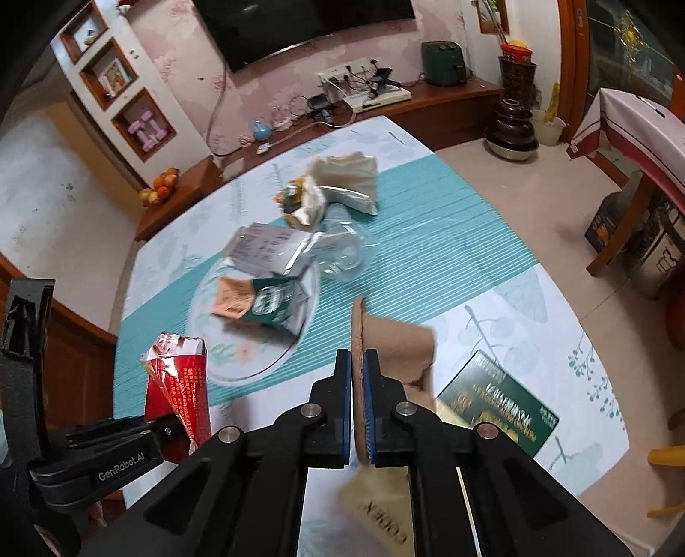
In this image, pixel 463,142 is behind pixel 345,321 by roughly 1155 mm.
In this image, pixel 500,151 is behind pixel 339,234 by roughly 977 mm.
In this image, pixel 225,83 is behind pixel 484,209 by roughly 784 mm.
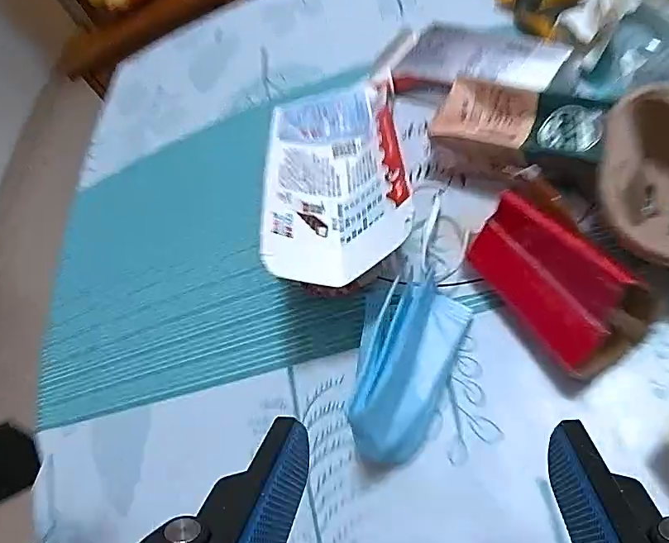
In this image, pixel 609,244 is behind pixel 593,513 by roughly 153 mm.
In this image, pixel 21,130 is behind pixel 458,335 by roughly 2086 mm.
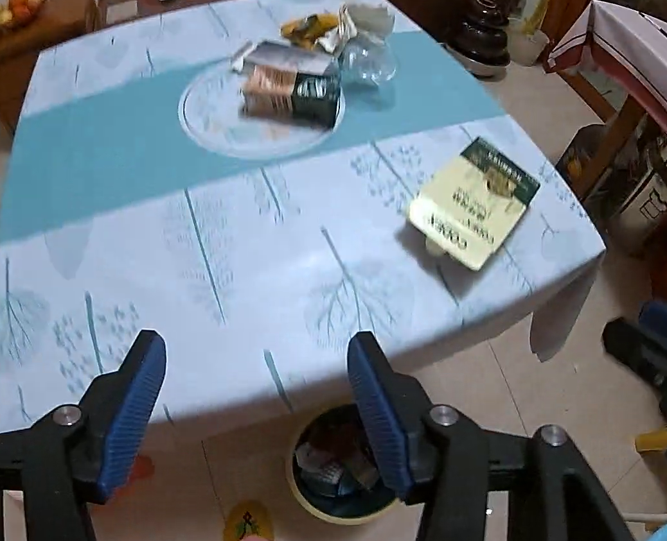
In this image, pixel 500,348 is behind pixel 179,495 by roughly 243 mm.
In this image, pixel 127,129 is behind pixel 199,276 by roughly 83 mm.
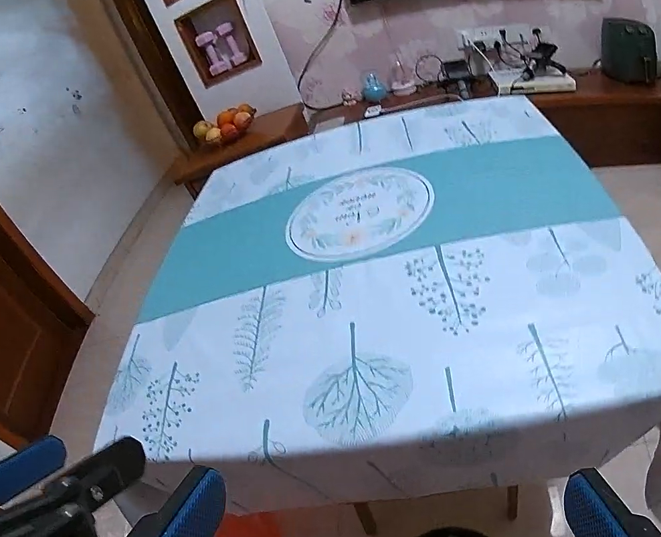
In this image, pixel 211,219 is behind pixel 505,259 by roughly 316 mm.
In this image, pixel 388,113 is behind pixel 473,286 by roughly 1227 mm.
